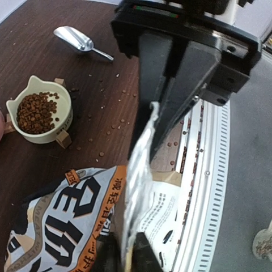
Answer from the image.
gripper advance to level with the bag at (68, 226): 0.04 metres
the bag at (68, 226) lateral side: left
